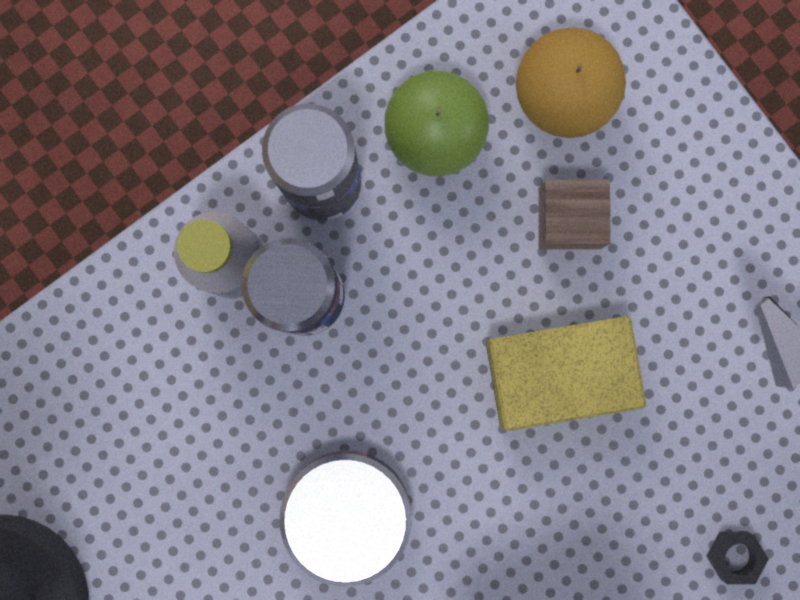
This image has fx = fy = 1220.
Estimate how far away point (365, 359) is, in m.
0.818
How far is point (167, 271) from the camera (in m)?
0.820
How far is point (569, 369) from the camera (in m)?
0.779
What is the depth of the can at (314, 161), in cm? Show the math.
True span ≈ 5.0 cm
Endpoints: (268, 172), (355, 152)
Apparent span = √((355 - 268)² + (172 - 152)²) = 89 px
Depth = focal length × true span / apparent span = 1220 × 5.0 / 89 = 68.5 cm
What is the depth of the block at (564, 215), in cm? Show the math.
True span ≈ 4.6 cm
Endpoints: (538, 215), (609, 215)
Apparent span = 609 - 538 = 71 px
Depth = focal length × true span / apparent span = 1220 × 4.6 / 71 = 79.0 cm
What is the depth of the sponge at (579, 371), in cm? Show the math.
True span ≈ 9.4 cm
Endpoints: (493, 386), (638, 361)
Apparent span = √((638 - 493)² + (386 - 361)²) = 147 px
Depth = focal length × true span / apparent span = 1220 × 9.4 / 147 = 78.0 cm
